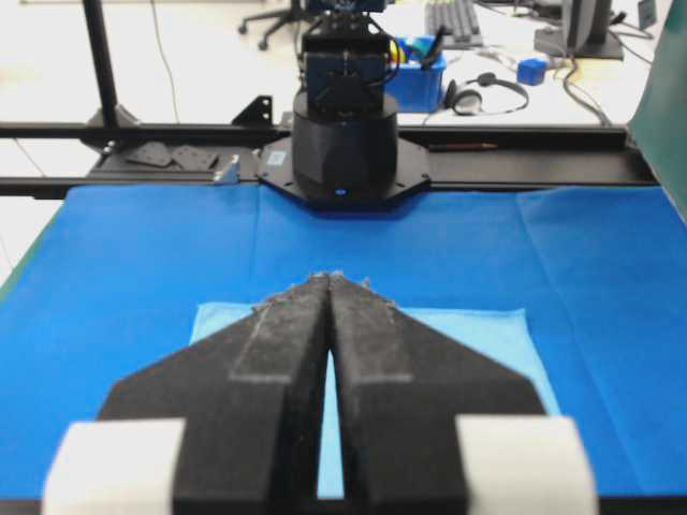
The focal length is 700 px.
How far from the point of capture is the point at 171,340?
0.109 meters

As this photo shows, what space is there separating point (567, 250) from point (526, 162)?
21.2 cm

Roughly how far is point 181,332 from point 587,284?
0.602 metres

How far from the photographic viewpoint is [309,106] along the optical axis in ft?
2.421

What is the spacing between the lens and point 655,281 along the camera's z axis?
0.662 m

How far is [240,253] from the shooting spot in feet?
2.287

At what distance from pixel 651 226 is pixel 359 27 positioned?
0.378 metres

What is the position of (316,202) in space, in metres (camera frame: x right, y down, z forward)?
(-0.025, -0.071, 0.762)

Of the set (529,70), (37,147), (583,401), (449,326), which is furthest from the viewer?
(529,70)

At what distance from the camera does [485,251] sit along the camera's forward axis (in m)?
0.707

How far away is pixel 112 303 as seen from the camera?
622 mm

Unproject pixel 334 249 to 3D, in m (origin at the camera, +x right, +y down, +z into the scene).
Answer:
(-0.005, -0.018, 0.706)

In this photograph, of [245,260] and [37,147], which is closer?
[245,260]

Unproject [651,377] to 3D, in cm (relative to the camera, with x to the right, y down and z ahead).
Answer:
(24.2, 8.5, 54.1)

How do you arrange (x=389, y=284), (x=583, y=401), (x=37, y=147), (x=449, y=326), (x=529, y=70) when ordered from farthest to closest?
(x=529, y=70)
(x=37, y=147)
(x=389, y=284)
(x=449, y=326)
(x=583, y=401)

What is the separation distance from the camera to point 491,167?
34.33 inches

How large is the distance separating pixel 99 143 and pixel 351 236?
0.420m

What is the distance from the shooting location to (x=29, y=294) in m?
0.630

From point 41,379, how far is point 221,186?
0.751m

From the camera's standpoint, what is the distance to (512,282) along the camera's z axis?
659 millimetres

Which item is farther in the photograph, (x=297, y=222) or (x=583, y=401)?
(x=297, y=222)

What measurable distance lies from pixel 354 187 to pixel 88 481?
2.326 feet

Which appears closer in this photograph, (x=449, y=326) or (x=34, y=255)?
(x=449, y=326)
